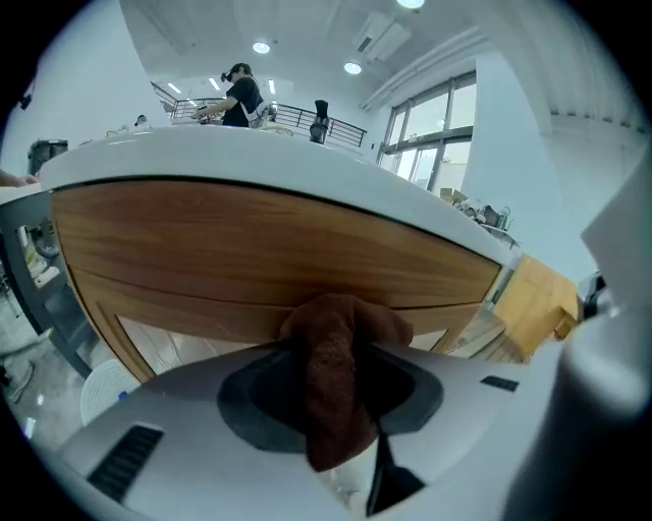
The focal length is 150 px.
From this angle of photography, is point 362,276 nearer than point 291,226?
No

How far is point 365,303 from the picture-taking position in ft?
0.32

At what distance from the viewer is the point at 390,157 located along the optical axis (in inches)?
148.13

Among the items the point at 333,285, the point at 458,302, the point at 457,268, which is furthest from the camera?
the point at 458,302

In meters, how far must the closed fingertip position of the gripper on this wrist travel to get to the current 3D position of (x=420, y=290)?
0.08

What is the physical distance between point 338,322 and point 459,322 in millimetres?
225

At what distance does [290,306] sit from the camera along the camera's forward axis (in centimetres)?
10.3

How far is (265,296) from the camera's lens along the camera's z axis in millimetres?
86

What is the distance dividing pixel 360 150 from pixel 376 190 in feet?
20.27

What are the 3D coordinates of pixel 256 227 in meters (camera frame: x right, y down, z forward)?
(-0.033, -0.016, 0.067)

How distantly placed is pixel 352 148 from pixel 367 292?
6148mm

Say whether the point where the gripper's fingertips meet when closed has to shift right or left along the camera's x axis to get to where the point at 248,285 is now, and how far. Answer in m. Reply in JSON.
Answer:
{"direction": "left", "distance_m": 0.054}

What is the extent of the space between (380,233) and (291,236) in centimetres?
4.9

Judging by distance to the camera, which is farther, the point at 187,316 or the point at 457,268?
the point at 457,268

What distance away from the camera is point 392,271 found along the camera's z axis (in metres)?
0.11

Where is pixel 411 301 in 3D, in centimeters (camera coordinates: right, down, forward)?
(7.3, 3.4, 12.1)

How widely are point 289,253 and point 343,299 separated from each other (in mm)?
44

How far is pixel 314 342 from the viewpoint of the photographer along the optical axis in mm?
87

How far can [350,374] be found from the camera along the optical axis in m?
0.08

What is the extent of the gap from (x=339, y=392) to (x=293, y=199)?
11.0 centimetres

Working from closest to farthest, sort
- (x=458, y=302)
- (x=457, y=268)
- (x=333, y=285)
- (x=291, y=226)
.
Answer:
(x=291, y=226) → (x=333, y=285) → (x=457, y=268) → (x=458, y=302)

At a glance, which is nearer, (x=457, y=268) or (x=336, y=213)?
(x=336, y=213)

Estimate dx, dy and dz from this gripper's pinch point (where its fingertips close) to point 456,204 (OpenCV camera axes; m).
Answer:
(1.709, -0.828, 1.487)

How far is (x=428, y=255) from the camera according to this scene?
11.6cm

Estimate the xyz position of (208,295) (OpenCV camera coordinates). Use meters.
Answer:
(-0.076, 0.021, 0.084)

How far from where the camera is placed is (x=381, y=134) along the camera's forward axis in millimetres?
4021

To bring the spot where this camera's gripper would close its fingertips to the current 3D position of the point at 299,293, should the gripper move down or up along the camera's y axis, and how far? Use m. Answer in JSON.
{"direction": "up", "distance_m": 0.035}
